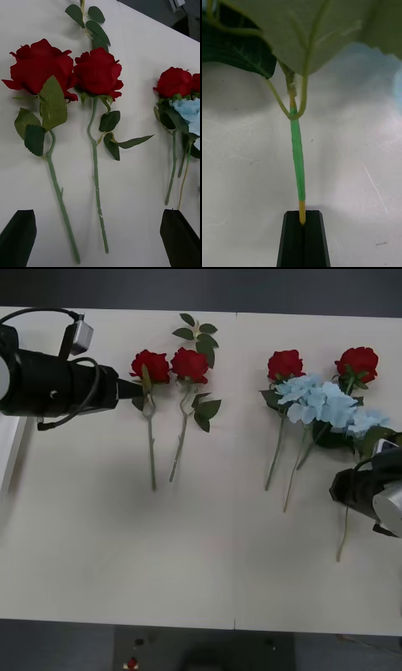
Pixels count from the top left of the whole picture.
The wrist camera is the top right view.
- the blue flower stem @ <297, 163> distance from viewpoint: 104 mm.
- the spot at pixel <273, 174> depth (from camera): 106 mm.
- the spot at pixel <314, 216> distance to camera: 95 mm.
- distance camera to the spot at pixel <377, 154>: 98 mm.
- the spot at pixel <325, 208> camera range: 106 mm.
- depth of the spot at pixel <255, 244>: 113 mm.
